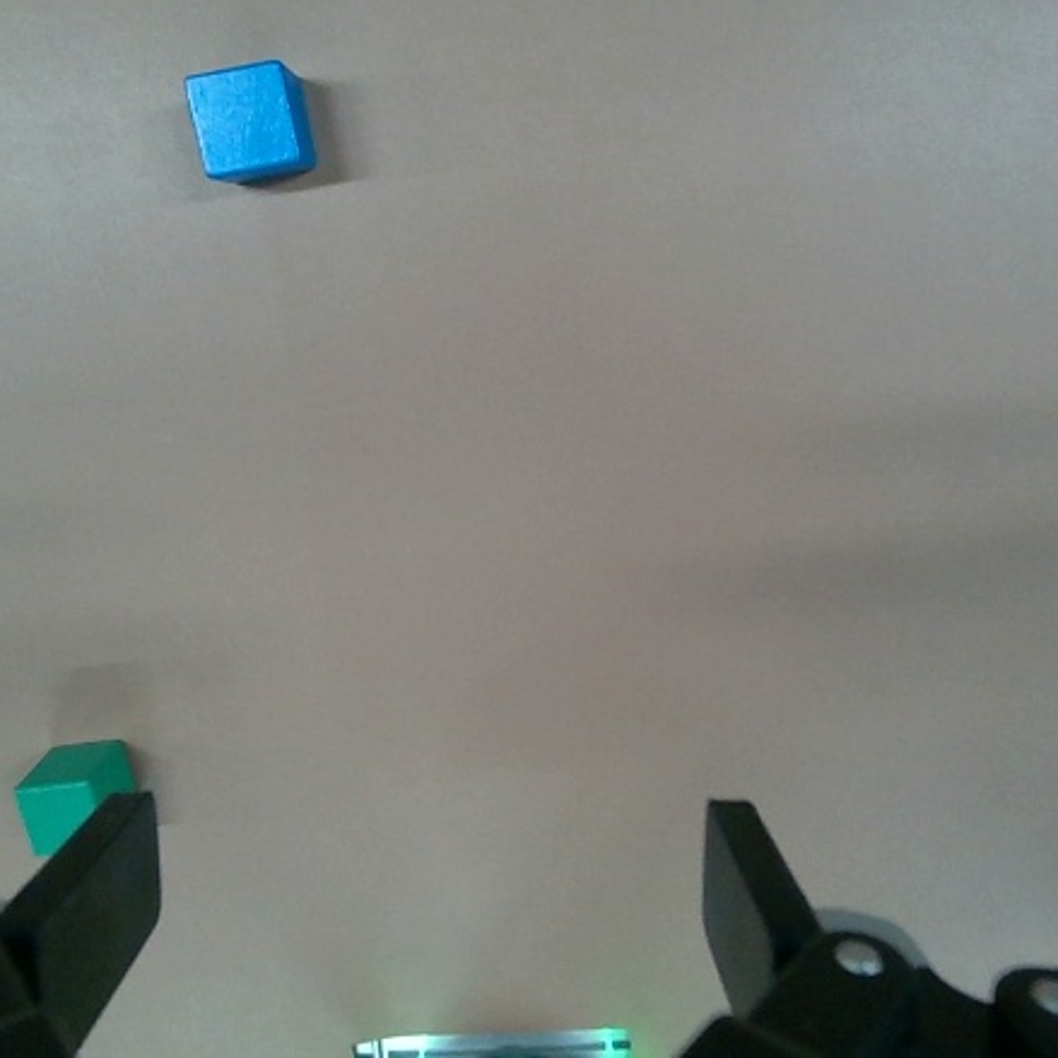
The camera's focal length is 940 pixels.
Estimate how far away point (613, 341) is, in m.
0.535
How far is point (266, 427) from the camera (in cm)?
55.1
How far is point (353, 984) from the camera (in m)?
0.657
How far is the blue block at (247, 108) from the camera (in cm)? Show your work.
Physical span ≈ 5.3 cm
Edges: (240, 68), (262, 179)
Span in the image = √((262 − 240)² + (179 − 68)²) = 113 px
Depth = focal length × physical span ÷ span in the image = 940 × 5.3 ÷ 113 = 44.1 cm
